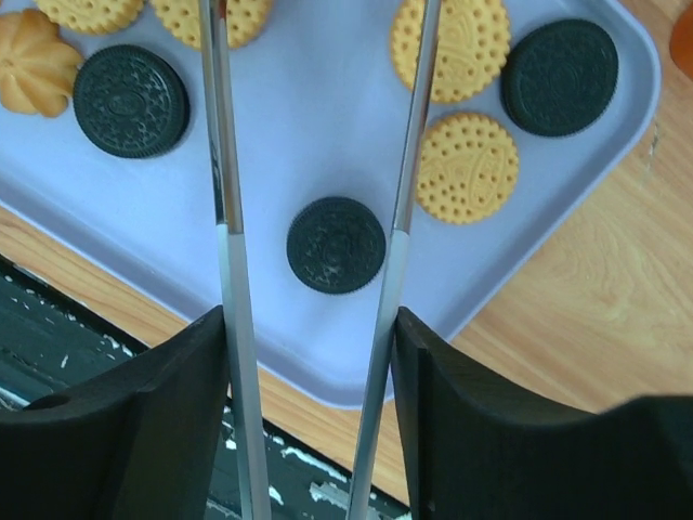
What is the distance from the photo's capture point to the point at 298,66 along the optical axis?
197mm

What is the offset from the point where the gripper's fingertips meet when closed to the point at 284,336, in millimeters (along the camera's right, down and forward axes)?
(-22, 21, 95)

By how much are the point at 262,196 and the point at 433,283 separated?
0.309 ft

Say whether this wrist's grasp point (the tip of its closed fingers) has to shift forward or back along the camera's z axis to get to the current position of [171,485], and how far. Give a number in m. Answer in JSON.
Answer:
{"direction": "back", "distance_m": 0.057}

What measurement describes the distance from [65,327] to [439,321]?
19.8cm

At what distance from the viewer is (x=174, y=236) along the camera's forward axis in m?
0.223

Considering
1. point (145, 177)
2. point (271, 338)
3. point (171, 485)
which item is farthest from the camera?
point (271, 338)

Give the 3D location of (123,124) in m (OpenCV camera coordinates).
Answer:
(-0.094, -0.057, 0.193)

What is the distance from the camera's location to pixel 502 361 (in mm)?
255

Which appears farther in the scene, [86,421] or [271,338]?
[271,338]

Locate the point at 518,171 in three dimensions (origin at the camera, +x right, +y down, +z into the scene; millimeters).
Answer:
(74, -38, 204)

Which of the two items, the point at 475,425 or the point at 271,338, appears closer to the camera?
the point at 475,425

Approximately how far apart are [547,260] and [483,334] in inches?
1.96

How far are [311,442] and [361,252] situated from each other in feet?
0.415

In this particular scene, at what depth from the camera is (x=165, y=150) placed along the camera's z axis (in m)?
0.201

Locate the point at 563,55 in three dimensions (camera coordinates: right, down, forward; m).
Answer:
(0.087, -0.082, 0.188)

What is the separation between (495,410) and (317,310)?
6.79 inches

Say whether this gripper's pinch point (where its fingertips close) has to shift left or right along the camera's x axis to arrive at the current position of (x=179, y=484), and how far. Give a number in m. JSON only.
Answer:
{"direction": "left", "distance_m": 0.024}

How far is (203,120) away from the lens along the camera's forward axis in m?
0.204

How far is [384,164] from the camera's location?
0.213 m

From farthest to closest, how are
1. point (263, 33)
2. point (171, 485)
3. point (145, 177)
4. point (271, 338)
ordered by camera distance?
point (271, 338)
point (145, 177)
point (263, 33)
point (171, 485)

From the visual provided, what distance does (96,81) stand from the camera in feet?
0.612

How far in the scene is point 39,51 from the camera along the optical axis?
0.184 metres

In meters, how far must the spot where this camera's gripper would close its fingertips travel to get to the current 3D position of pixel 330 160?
0.090

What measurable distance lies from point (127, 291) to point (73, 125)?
0.084 metres

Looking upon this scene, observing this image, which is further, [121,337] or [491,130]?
[121,337]

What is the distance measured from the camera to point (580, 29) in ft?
0.610
